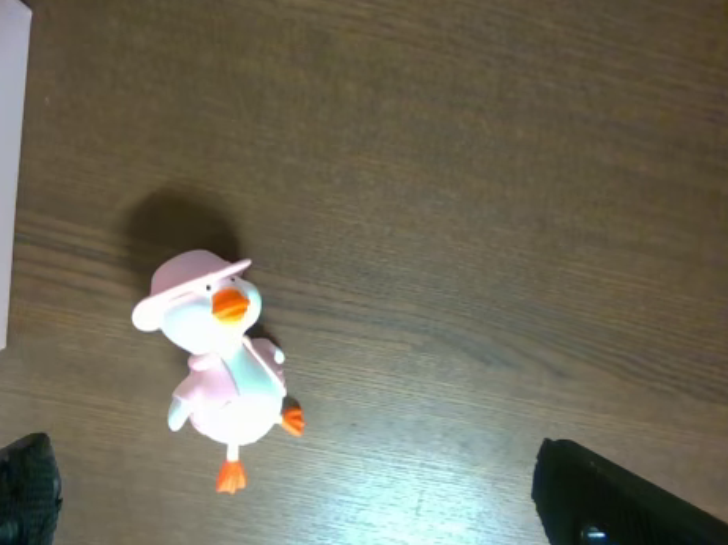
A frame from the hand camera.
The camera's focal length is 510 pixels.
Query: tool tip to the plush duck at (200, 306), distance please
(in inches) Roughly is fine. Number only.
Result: 6
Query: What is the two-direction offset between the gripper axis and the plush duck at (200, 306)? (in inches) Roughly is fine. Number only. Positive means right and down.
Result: [-2, 2]
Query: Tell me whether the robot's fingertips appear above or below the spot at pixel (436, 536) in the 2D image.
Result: above
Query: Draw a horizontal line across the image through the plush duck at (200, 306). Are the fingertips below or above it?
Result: below
